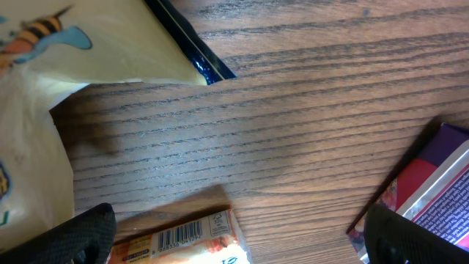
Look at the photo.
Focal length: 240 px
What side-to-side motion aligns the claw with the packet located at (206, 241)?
1.5 centimetres to the left, approximately.
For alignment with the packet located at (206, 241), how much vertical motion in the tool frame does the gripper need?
The packet located at (206, 241) is 3.5 centimetres down.
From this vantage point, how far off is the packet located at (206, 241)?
Close to 12.6 centimetres.
